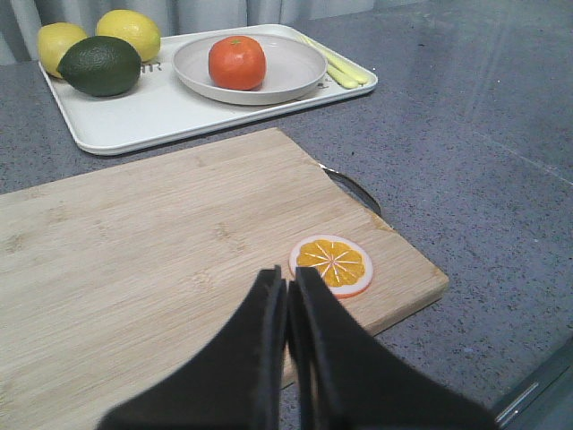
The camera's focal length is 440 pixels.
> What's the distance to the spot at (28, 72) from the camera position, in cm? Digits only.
56.4
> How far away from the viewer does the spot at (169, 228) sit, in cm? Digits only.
33.1
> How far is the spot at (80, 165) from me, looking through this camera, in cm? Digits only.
41.5
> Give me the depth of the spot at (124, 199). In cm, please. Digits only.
35.5
